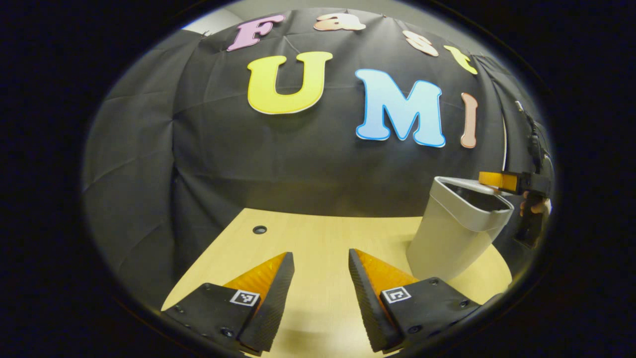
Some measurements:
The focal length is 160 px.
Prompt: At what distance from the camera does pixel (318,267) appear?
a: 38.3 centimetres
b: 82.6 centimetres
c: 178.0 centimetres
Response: a

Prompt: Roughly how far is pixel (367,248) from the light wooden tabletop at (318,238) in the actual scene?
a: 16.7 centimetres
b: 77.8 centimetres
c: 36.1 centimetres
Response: a

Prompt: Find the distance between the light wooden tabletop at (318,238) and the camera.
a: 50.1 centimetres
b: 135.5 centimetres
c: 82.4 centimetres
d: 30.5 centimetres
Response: a

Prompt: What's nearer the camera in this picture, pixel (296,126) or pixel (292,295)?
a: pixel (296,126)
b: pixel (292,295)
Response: b

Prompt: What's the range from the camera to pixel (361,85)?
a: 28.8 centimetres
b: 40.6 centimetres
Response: b

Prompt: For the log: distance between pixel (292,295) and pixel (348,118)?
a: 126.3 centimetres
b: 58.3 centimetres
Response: b

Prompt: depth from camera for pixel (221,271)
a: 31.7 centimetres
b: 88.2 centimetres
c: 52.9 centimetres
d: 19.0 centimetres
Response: a

